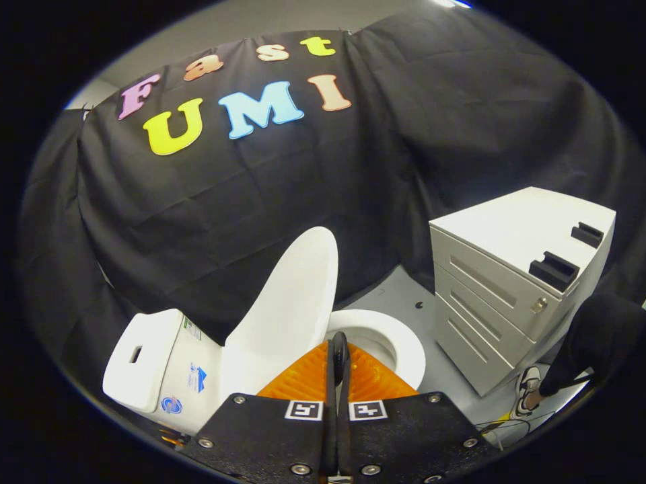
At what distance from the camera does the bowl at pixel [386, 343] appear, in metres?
around 0.40 metres
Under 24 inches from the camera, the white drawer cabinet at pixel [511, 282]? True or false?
true
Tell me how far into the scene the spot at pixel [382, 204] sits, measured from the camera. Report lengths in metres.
around 1.21 metres
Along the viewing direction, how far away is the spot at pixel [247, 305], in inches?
around 41 inches
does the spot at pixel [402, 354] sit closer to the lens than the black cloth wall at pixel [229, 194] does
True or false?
true
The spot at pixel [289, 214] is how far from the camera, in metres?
around 1.04 metres
